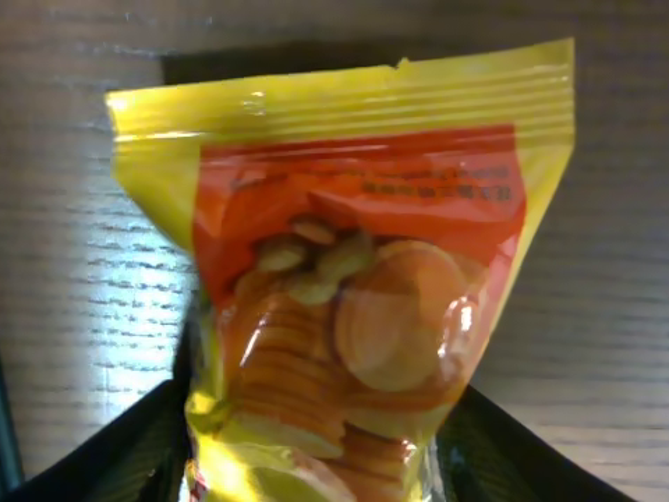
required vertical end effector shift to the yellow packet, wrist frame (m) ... 0.053 up
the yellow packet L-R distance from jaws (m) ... 0.006 to the right
